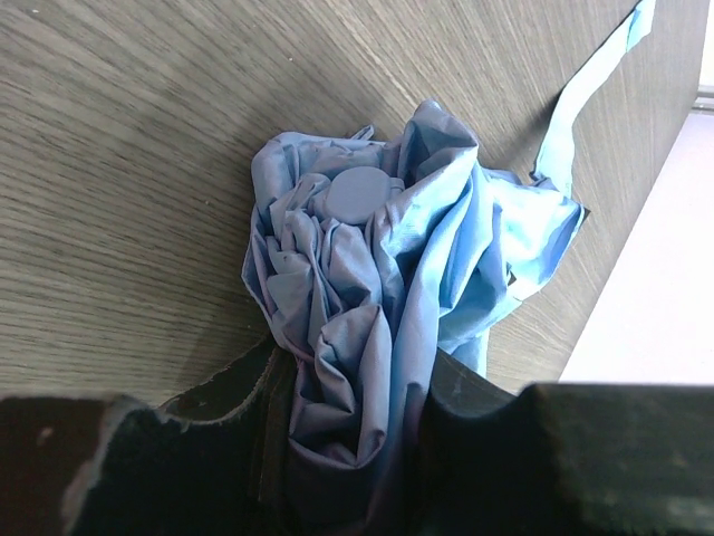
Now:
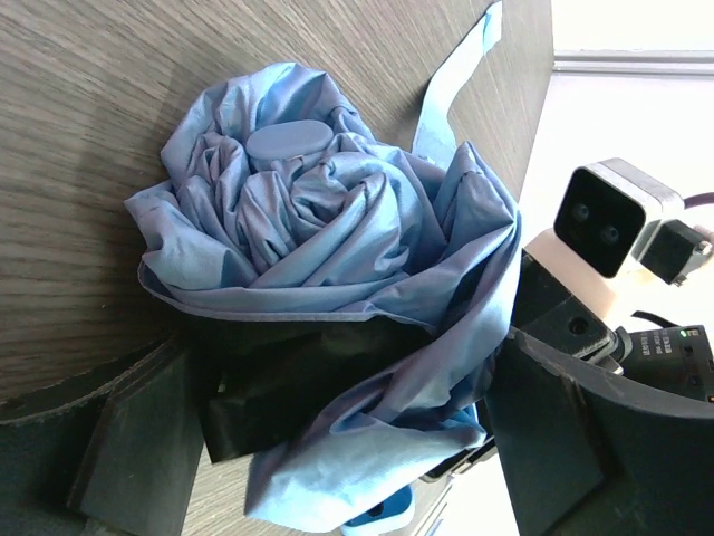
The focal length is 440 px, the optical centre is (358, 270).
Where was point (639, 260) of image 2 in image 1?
out of view
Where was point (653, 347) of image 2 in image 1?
out of view
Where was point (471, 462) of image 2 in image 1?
hidden
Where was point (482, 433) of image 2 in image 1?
moved
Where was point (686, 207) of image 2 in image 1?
out of view
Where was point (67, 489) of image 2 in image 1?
on the gripper
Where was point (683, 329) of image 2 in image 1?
out of view
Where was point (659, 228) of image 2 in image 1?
out of view
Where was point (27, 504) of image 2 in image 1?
on the gripper
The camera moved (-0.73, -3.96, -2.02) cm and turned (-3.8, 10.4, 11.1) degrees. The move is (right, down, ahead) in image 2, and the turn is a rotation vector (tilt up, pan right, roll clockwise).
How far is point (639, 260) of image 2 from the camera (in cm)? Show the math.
In image 1: out of view, so can't triangulate
Depth ≈ 19.0 cm
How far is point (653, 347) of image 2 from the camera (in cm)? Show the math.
In image 1: out of view, so can't triangulate
Depth ≈ 23.0 cm
